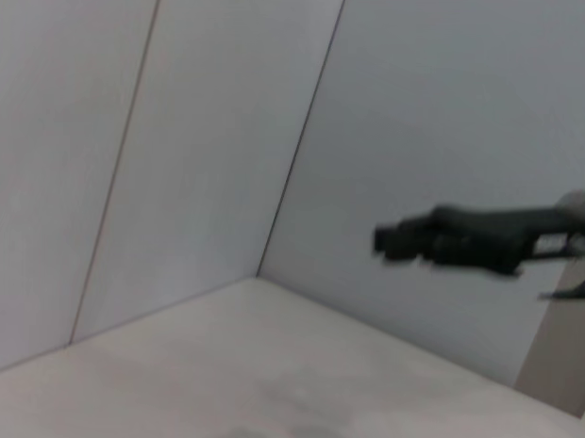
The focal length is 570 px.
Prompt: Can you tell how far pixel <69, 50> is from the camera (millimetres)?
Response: 395 millimetres.

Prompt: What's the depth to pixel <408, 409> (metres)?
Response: 0.665 metres.

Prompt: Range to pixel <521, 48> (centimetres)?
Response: 80.7 centimetres.

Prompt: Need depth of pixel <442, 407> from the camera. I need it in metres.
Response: 0.699 metres.

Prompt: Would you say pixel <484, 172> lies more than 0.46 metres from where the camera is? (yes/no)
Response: Yes.

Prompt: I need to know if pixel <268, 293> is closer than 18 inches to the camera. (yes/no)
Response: No.

